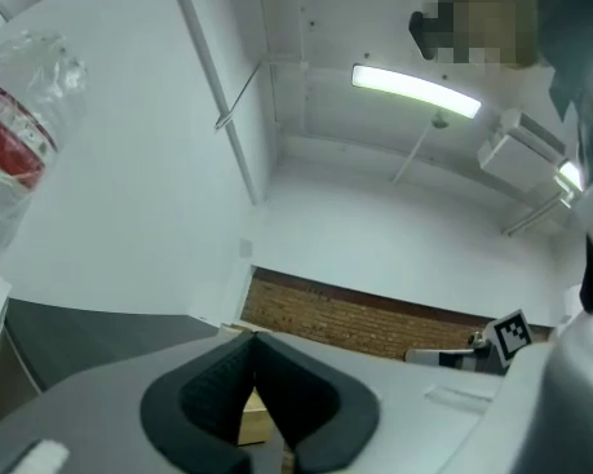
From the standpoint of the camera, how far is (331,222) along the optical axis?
236.7 centimetres

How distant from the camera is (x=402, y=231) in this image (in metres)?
2.37

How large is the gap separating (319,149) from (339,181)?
19.36 inches

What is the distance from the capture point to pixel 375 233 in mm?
2347

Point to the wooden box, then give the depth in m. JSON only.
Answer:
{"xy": [255, 421], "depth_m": 0.258}

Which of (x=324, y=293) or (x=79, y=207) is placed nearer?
(x=79, y=207)

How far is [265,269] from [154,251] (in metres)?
1.55

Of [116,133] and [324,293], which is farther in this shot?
[324,293]

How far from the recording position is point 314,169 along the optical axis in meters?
2.65

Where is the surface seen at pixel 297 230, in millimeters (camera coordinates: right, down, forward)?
(18, -76, 2313)

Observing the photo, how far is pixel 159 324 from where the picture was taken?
722 mm

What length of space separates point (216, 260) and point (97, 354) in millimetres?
1293

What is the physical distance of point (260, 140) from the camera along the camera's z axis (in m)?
1.84

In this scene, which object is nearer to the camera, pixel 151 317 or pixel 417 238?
pixel 151 317

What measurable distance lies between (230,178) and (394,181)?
2.16m

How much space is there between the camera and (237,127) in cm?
128.0

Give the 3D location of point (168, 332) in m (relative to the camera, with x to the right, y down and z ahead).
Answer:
(-0.543, 0.429, 0.682)

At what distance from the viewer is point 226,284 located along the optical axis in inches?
75.47
